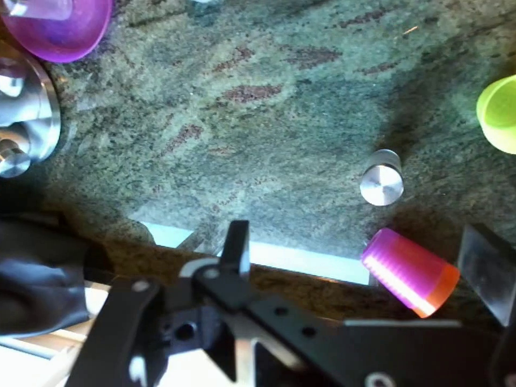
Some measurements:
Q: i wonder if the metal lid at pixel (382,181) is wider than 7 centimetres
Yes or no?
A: No.
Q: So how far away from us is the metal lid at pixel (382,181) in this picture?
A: About 41.9 centimetres.
